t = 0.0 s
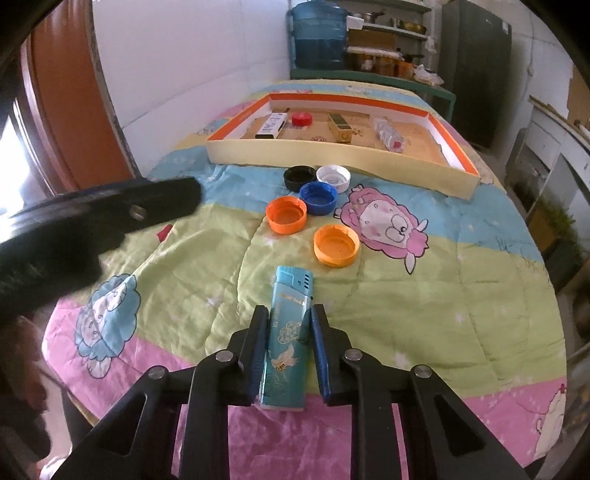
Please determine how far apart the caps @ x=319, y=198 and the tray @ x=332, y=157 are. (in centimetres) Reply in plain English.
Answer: Measured point to point, the caps @ x=319, y=198 and the tray @ x=332, y=157 are 4.9 cm apart.
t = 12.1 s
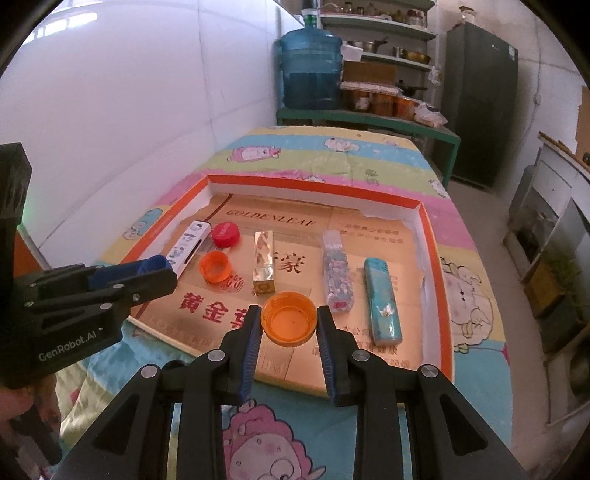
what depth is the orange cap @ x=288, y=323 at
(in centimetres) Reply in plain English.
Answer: Measured from the camera, the orange cap @ x=288, y=323 is 11.4 cm away.
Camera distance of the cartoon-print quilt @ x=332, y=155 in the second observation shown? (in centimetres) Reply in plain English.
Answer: The estimated depth of the cartoon-print quilt @ x=332, y=155 in the second observation shown from the camera is 43.2 cm.
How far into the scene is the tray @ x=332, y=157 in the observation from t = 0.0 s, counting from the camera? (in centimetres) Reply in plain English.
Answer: The tray @ x=332, y=157 in the observation from t = 0.0 s sits 20.1 cm from the camera.
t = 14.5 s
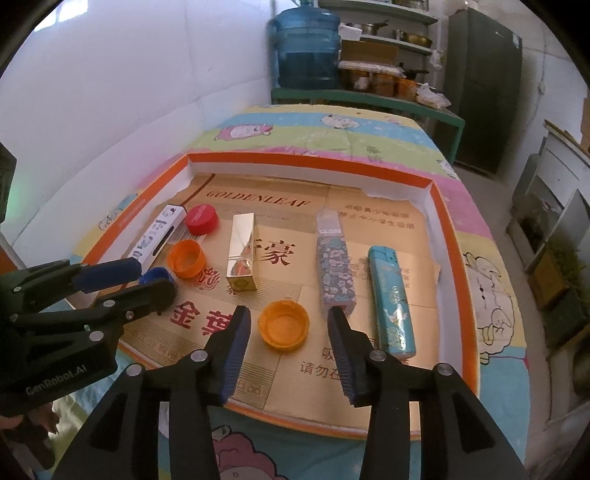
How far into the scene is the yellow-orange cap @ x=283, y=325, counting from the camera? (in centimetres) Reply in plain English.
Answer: Relative to the camera, the yellow-orange cap @ x=283, y=325 sits at a depth of 13.3 cm.
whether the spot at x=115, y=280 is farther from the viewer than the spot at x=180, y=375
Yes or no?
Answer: Yes.
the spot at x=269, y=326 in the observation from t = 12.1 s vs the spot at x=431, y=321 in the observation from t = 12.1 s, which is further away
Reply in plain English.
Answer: Comparing the spot at x=269, y=326 in the observation from t = 12.1 s with the spot at x=431, y=321 in the observation from t = 12.1 s, the object at greater depth is the spot at x=431, y=321 in the observation from t = 12.1 s.
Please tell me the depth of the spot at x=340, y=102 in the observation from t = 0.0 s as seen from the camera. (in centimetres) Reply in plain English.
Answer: From the lens, the spot at x=340, y=102 in the observation from t = 0.0 s is about 33.2 cm away.
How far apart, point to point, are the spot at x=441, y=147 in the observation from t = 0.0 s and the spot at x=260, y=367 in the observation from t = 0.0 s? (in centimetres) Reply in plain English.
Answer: As the crow flies, the spot at x=441, y=147 in the observation from t = 0.0 s to the spot at x=260, y=367 in the observation from t = 0.0 s is 34.8 cm.
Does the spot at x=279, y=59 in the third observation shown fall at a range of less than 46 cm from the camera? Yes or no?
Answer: No.
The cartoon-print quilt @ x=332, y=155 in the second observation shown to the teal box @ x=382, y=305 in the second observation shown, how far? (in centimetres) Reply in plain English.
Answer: The straight-line distance between the cartoon-print quilt @ x=332, y=155 in the second observation shown and the teal box @ x=382, y=305 in the second observation shown is 35.7 cm.
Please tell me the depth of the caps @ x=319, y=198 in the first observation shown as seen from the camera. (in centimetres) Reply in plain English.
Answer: The estimated depth of the caps @ x=319, y=198 in the first observation shown from the camera is 18.7 cm.
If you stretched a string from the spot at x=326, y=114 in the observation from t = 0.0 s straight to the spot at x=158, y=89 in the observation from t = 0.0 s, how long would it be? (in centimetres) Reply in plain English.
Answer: Measured in 3D, the distance from the spot at x=326, y=114 in the observation from t = 0.0 s to the spot at x=158, y=89 in the observation from t = 0.0 s is 27.9 cm.
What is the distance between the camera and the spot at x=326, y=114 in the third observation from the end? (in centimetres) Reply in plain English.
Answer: The distance from the camera to the spot at x=326, y=114 in the third observation from the end is 33.3 cm.
